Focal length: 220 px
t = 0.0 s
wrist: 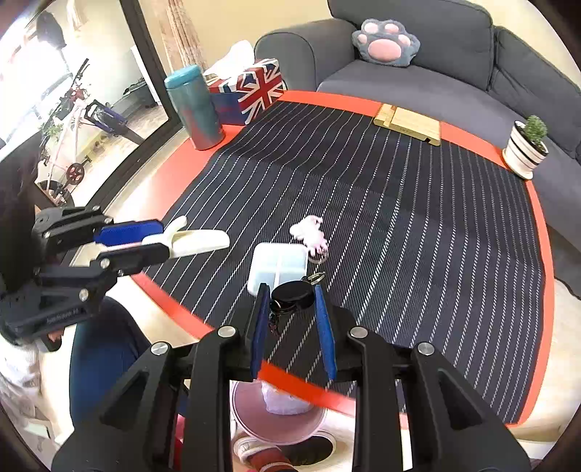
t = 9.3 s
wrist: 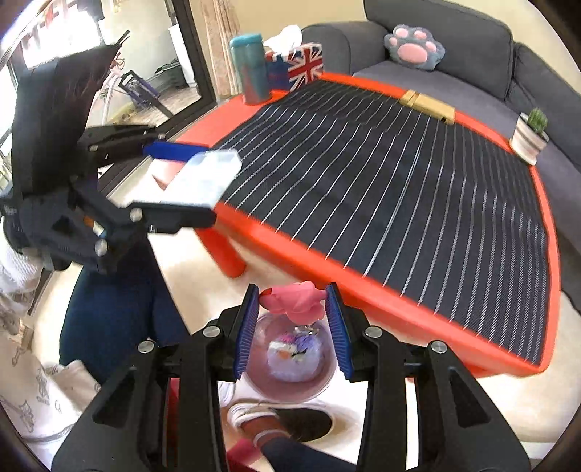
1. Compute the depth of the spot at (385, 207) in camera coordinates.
about 23.7 cm
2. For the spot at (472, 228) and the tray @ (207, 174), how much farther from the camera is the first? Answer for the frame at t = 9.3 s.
about 6.5 cm
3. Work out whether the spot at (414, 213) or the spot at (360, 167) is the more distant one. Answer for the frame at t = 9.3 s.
the spot at (360, 167)
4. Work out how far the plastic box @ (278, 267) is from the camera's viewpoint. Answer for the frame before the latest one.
about 21.8 cm
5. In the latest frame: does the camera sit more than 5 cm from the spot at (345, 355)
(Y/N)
Y
